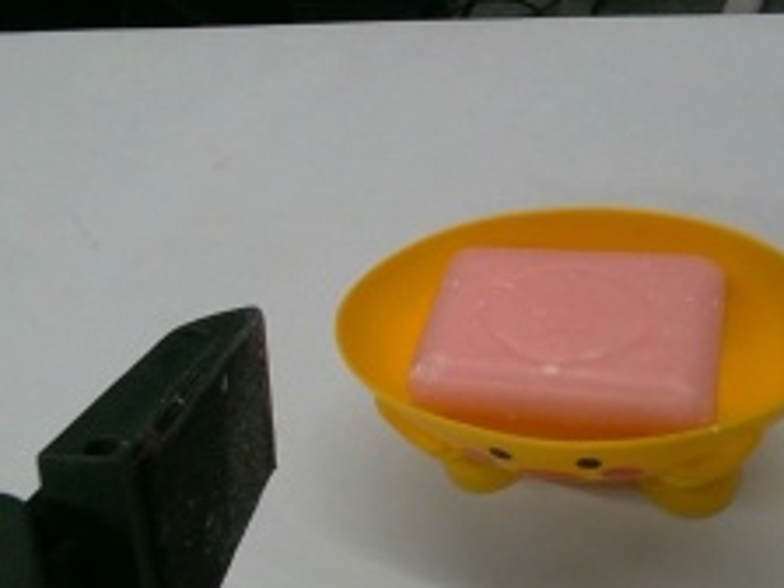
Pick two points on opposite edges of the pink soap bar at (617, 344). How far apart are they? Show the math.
Actual size ≈ 7.2 cm
Opposite edges: (426, 339), (720, 348)
Size in the image = √((720 − 426)² + (348 − 339)²) = 294 px
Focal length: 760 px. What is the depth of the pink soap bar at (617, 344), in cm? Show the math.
Depth = focal length × actual size ÷ size in the image = 760 × 7.2 ÷ 294 = 18.6 cm
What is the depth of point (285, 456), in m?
0.255
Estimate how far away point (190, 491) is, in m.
0.076
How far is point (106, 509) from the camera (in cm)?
6.7
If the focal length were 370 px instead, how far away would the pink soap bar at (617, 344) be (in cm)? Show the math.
Depth = focal length × actual size ÷ size in the image = 370 × 7.2 ÷ 294 = 9.1 cm
